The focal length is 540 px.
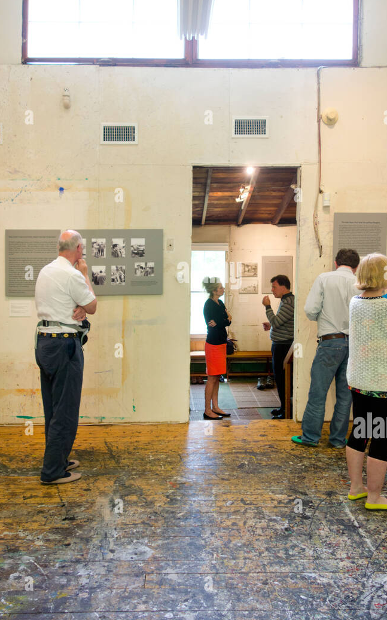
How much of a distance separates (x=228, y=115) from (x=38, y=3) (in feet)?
7.38

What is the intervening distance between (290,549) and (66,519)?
1.36 metres

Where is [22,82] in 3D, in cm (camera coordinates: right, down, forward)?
(-167, -223, 527)

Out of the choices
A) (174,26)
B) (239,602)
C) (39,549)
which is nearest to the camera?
(239,602)

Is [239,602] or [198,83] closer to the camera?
[239,602]

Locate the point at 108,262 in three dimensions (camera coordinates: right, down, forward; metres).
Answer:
(-0.84, -0.47, 5.33)

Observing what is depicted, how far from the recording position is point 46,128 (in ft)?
17.4

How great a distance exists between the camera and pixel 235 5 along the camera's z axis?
5.44 meters

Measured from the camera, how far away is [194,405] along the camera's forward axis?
8.43 meters

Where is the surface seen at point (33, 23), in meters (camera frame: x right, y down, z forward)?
(-1.62, -2.90, 5.43)

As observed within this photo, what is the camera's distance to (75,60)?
5377 mm

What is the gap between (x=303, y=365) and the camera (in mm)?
5451

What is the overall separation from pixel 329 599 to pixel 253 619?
391 millimetres

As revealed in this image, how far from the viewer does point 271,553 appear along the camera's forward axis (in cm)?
291

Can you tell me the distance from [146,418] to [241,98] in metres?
3.33

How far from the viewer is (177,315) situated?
5372mm

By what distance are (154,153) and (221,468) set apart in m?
3.05

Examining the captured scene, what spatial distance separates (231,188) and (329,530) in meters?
7.52

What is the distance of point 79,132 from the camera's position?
5.28 meters

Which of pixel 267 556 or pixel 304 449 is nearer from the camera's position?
pixel 267 556

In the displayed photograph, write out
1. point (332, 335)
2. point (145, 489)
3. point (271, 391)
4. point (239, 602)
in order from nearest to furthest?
1. point (239, 602)
2. point (145, 489)
3. point (332, 335)
4. point (271, 391)

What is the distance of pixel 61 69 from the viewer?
527 cm

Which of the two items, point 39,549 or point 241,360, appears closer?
point 39,549
